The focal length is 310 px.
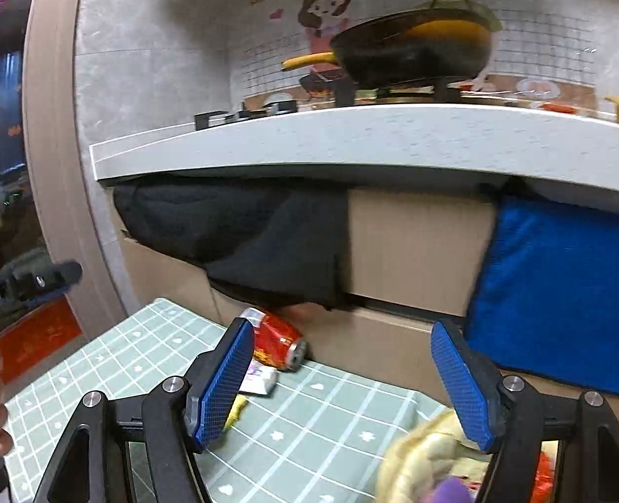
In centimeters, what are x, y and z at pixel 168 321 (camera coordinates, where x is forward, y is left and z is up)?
(57.4, 29.5, -14.5)

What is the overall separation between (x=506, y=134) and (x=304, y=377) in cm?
39.2

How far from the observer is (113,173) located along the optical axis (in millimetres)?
613

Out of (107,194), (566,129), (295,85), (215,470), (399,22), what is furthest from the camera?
(295,85)

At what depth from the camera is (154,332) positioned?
1.766 ft

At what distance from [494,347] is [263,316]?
0.31 m

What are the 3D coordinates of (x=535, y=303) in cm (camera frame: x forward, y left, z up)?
(22.5, -20.9, -5.1)

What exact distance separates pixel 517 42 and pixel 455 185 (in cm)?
63.8

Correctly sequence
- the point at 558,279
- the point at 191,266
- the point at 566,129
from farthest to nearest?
1. the point at 191,266
2. the point at 558,279
3. the point at 566,129

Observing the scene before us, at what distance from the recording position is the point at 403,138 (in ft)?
0.75

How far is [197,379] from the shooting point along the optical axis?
0.268ft

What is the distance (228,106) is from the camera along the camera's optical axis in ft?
3.53

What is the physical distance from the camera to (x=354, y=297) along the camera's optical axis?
371 millimetres

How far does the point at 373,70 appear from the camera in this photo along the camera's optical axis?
1.452ft

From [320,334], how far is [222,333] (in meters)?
0.21

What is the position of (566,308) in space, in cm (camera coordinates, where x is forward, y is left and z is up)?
(20.6, -23.9, -5.8)

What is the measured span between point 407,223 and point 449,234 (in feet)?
0.14

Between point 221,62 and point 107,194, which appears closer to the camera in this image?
point 107,194

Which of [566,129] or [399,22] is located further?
[399,22]

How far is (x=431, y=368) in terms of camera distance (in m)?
0.34

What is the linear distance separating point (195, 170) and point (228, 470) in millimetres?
415

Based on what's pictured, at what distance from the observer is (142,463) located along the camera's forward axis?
0.897 ft

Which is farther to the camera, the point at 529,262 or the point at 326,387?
the point at 326,387
